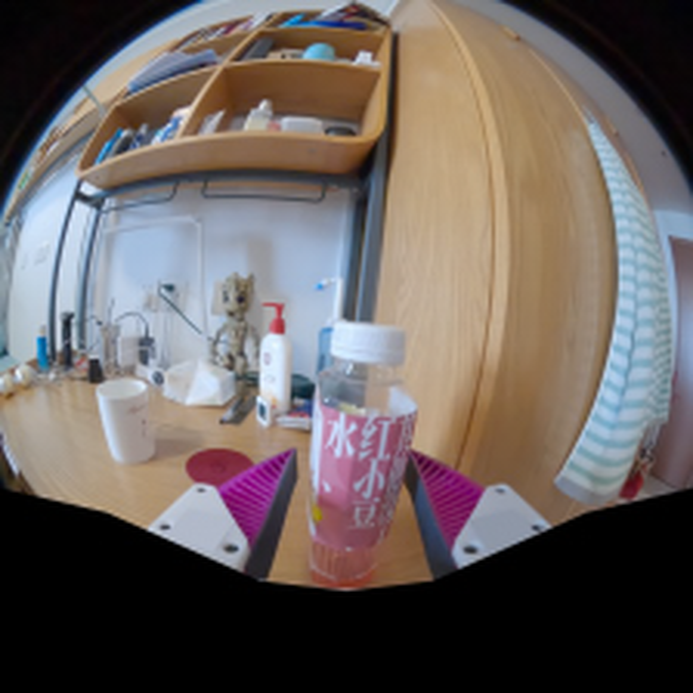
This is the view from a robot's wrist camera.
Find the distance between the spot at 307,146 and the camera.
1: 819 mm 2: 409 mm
2
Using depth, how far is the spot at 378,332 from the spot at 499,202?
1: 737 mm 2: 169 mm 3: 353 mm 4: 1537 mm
2
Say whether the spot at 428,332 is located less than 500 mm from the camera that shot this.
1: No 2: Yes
2
